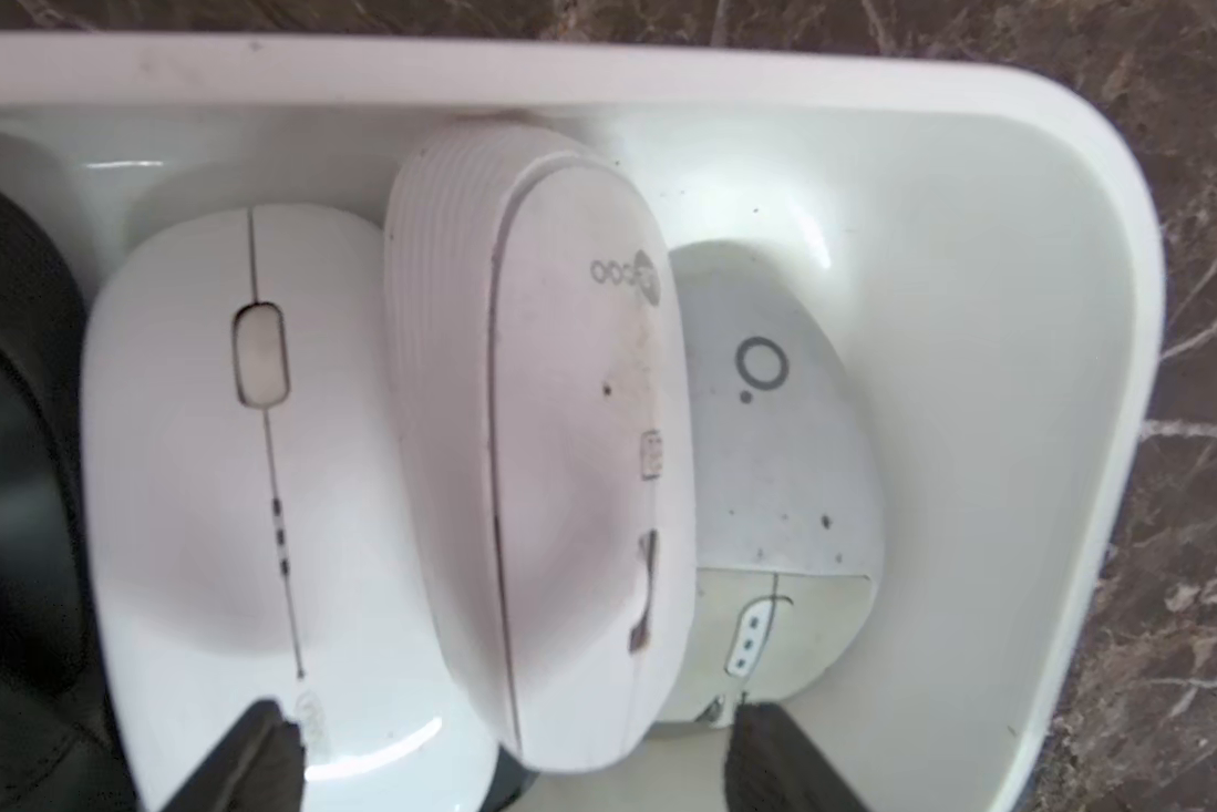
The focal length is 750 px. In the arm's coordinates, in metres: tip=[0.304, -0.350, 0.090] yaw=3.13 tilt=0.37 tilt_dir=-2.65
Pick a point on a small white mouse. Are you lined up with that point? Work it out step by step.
Small white mouse: at (786, 462)
Going straight down, the gripper lands at: (493, 682)
Gap right in the picture ~ 0.070 m
Gap up in the picture ~ 0.007 m
Picture right, in the arm's axes = (cos(yaw), sin(yaw)) = (cos(3.13), sin(3.13)) = (-1.000, 0.012)
Picture up, in the arm's axes = (-sin(yaw), cos(yaw)) = (-0.012, -1.000)
Move = gap right * picture right + gap up * picture up = 0.070 * (-1.000, 0.012) + 0.007 * (-0.012, -1.000) = (-0.070, -0.006) m
Goal = tip + move = (0.304, -0.350) + (-0.070, -0.006) = (0.234, -0.356) m
Distance to move = sqrt((-0.070)**2 + (-0.006)**2) = 0.070 m
Lined up (within 0.02 m)? 0.070 >= 0.02, so no
